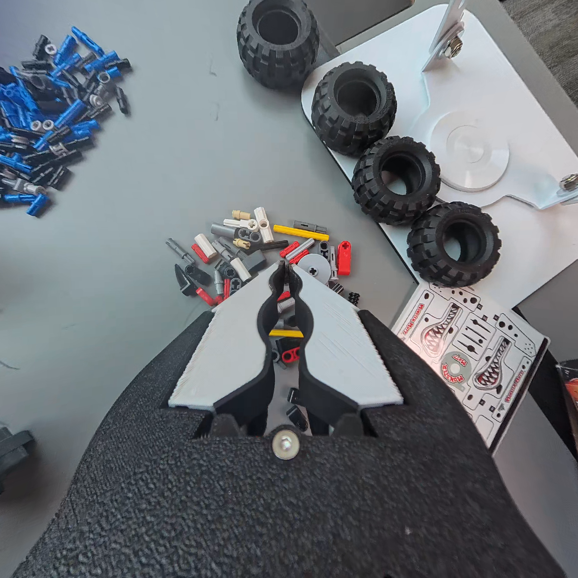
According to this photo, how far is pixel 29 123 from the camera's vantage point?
161mm

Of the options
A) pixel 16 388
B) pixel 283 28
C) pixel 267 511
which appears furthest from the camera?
pixel 283 28

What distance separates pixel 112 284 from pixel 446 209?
8.73 inches

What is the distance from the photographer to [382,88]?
0.508 feet

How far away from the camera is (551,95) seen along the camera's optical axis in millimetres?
198

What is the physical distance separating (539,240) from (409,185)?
0.357ft

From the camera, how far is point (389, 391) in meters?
0.067

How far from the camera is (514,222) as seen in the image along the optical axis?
0.182 metres

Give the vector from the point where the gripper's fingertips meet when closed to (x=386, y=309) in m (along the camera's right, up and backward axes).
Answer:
(0.070, -0.029, -0.020)

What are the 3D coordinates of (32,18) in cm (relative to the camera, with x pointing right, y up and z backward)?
(-18.3, 19.3, -17.3)

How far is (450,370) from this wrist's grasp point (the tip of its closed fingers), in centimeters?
13.5

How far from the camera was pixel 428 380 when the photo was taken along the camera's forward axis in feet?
0.230

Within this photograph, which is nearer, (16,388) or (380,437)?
(380,437)

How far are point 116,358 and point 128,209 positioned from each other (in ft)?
0.326

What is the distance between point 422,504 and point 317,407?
0.110ft

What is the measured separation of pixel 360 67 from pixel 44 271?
24.3 cm

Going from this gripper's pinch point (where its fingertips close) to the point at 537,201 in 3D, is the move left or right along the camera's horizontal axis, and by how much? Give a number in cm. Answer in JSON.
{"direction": "right", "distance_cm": 18.5}

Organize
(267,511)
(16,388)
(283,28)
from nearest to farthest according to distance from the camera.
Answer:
(267,511) < (16,388) < (283,28)

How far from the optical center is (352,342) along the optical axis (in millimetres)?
82

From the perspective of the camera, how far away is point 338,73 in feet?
0.503

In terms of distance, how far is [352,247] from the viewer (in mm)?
175

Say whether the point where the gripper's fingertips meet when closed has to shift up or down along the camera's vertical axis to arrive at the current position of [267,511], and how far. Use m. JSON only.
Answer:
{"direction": "down", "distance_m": 0.054}

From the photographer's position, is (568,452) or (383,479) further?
(568,452)

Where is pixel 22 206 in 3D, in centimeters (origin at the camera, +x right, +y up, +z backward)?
(-17.7, 5.5, -16.1)

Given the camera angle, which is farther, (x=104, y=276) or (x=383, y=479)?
(x=104, y=276)

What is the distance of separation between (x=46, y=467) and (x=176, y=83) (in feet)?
0.880

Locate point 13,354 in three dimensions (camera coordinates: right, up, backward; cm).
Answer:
(-17.3, -4.1, -15.3)
